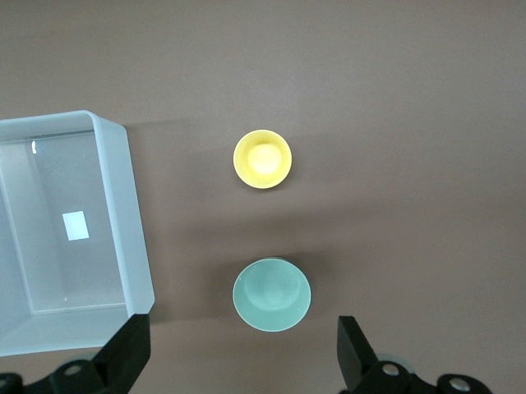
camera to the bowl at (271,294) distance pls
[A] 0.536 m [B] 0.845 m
[A] 0.536 m
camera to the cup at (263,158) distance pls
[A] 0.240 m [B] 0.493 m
[B] 0.493 m
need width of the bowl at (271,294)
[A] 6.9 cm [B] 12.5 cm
[B] 12.5 cm
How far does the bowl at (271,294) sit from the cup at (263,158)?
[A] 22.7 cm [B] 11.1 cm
[A] 22.7 cm
